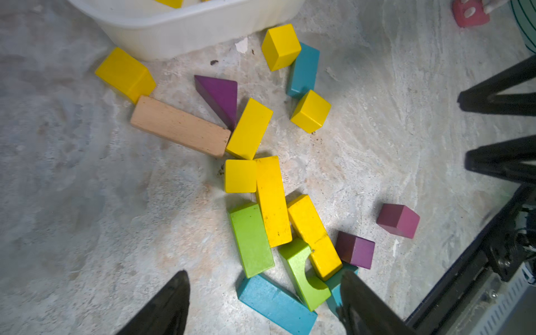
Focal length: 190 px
Going to the blue bar located at (303, 71) after the tan bar located at (179, 126), would the gripper head left or right? right
If the picture were flipped upside down, would the tan bar located at (179, 126) be above the blue bar located at (303, 71)? yes
If you slide a card upward over the picture from the bottom, which of the small cube located at (239, 176) or the blue bar located at (303, 71) disappears sooner? the small cube
